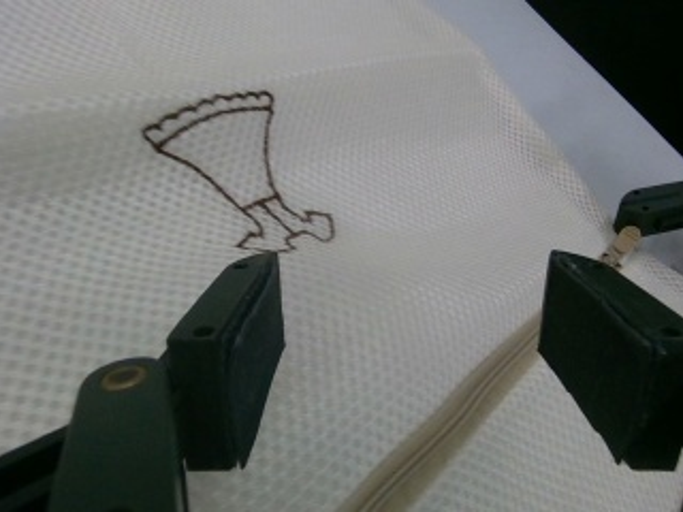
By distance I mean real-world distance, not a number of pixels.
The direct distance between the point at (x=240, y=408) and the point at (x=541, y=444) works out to 5.6 inches.
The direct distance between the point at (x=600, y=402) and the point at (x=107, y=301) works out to 5.0 inches.
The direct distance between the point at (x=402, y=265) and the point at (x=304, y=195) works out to 2.0 inches.
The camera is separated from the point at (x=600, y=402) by 3.0 inches.
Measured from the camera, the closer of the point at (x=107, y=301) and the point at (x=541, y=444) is the point at (x=107, y=301).
